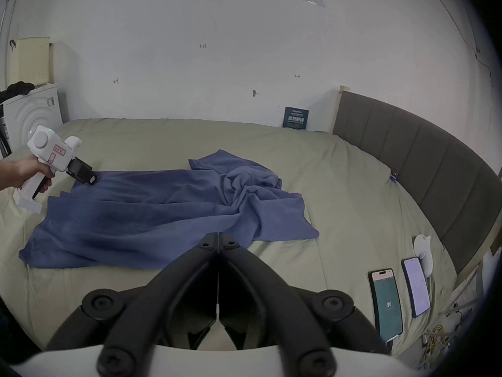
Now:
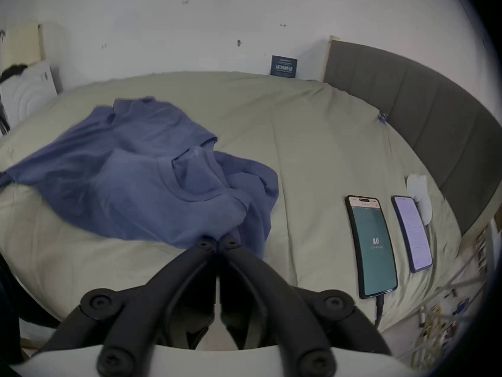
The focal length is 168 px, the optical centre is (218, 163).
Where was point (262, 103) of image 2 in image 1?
[291, 175]
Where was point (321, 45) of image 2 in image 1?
[332, 95]
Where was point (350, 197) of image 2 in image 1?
[373, 273]
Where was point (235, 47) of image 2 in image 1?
[249, 97]
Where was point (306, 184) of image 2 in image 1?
[341, 269]
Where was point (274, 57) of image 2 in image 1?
[287, 108]
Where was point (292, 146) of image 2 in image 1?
[326, 229]
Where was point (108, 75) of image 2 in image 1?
[117, 112]
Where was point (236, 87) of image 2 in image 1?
[260, 149]
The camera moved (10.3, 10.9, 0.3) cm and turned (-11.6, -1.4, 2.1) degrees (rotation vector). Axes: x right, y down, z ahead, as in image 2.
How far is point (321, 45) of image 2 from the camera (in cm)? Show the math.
Match in image 1: (332, 95)
Lens distortion: too large to triangulate
Estimated depth ≈ 80.9 cm
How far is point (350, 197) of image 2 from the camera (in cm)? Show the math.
Match in image 1: (373, 273)
Lens distortion: too large to triangulate
Estimated depth ≈ 21.8 cm
